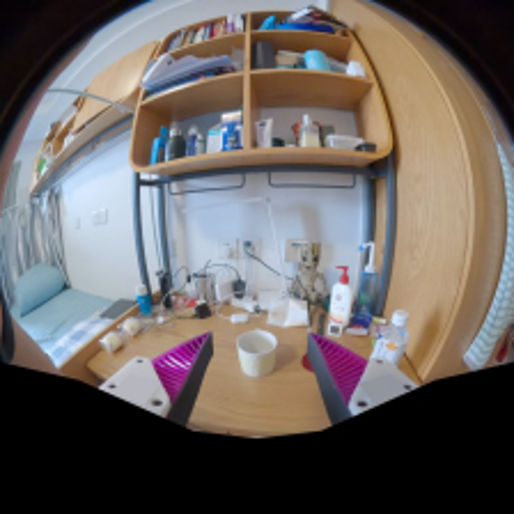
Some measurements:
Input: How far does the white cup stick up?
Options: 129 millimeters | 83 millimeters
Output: 83 millimeters
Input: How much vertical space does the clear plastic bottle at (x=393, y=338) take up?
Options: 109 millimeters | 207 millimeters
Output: 207 millimeters
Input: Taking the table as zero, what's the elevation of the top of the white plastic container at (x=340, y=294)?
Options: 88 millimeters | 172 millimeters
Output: 172 millimeters
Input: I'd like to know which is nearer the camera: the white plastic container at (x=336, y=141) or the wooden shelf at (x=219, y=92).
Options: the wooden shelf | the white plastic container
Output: the white plastic container
